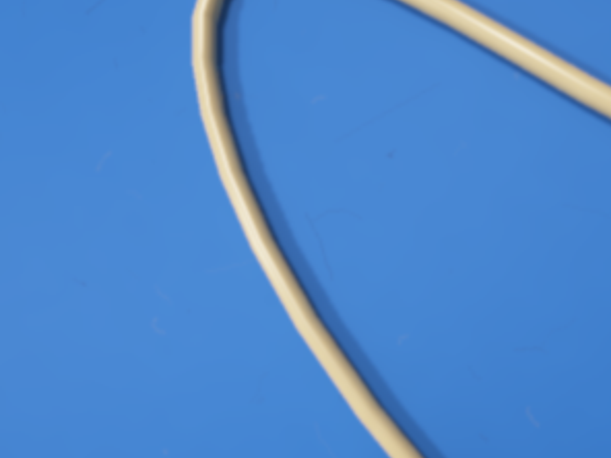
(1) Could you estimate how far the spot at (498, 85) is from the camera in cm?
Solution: 11.6 cm.
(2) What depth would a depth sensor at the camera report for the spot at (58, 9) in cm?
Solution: 16.9 cm.
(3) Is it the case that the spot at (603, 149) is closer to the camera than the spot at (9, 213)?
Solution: Yep.
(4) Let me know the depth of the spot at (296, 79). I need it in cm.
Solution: 13.7 cm.
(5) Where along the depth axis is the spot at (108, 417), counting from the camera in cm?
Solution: 14.5 cm.
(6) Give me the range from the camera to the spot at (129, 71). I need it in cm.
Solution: 15.7 cm.
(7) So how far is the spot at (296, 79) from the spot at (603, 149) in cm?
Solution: 6.3 cm.
